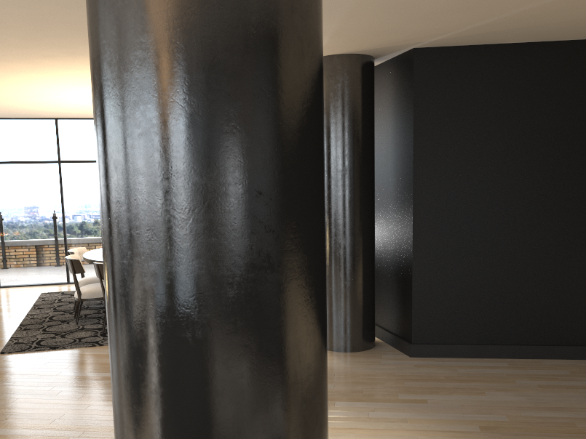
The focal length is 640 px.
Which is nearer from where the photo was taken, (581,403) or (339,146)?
(581,403)

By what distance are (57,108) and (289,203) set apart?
26.3ft

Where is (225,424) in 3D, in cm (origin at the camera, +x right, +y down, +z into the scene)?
(-23, 69, 211)

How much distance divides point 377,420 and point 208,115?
9.53 ft

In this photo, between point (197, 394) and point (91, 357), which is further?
point (91, 357)

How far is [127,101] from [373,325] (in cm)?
454

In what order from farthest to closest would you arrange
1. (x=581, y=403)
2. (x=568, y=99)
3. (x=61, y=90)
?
(x=61, y=90) > (x=568, y=99) > (x=581, y=403)

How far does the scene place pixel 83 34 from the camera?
4.90 m

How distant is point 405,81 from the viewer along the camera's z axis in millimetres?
5855

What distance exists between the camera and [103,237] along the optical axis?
2151mm

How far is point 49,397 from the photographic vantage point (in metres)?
4.89

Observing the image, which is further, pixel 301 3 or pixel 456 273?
pixel 456 273

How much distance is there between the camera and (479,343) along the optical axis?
5.74 metres

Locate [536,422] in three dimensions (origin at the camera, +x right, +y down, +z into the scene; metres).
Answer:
(1.61, 1.35, 4.17)

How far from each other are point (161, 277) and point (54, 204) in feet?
30.6

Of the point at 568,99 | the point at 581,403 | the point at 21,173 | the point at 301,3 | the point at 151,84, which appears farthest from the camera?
the point at 21,173

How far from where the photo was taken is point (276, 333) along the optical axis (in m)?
2.21

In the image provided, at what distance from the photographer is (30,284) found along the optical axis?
34.8 feet

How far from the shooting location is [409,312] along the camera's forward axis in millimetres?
5862

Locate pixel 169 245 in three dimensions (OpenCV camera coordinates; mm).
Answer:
(-392, 83, 2043)

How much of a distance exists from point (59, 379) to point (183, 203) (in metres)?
3.94

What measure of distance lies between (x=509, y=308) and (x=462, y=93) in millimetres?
1930

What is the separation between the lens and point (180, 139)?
2.03 meters
